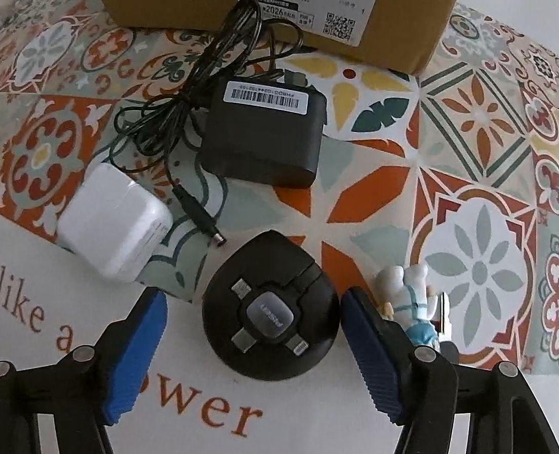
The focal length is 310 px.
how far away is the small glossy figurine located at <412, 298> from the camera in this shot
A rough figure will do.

12cm.

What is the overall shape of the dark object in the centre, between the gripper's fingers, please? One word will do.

Round

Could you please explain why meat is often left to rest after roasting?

Resting lets the juices redistribute, so the meat stays moist when it is cut.

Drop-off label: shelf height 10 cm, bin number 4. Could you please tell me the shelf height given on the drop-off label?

10 cm

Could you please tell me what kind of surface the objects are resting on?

A patterned, tile-style surface

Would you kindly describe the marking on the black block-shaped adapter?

It has a white label with a barcode on it.

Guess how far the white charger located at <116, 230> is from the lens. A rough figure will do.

12cm.

